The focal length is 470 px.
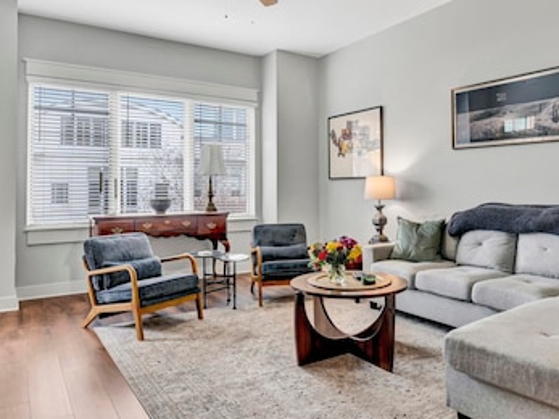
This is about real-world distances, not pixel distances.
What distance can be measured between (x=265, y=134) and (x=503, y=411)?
197 inches

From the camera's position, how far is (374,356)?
2915 mm

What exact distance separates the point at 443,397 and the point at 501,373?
69cm

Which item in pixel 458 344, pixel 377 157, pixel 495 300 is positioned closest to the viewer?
pixel 458 344

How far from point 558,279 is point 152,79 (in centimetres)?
477

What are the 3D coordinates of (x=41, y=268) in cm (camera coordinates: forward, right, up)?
(525, -249, -63)

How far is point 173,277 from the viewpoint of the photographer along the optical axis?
13.0 feet

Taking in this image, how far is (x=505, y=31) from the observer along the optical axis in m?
3.89

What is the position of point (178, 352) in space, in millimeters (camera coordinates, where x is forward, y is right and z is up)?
(3351, -691, -1001)

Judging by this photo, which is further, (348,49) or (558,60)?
(348,49)

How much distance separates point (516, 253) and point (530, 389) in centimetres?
207

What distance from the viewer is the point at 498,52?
395cm

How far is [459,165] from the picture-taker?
4.34 meters

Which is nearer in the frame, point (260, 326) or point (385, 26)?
point (260, 326)

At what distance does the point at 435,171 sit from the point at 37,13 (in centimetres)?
440

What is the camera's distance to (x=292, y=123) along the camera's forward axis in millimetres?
6241

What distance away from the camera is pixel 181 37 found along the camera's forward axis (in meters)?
5.73

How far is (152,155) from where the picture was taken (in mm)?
5809

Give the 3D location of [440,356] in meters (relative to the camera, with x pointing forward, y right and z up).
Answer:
(3.00, 1.08, -0.98)

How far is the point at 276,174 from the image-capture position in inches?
242

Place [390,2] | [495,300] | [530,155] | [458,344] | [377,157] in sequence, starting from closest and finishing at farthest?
[458,344] < [495,300] < [530,155] < [390,2] < [377,157]

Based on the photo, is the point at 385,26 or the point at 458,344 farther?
the point at 385,26

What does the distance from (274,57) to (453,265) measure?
365cm
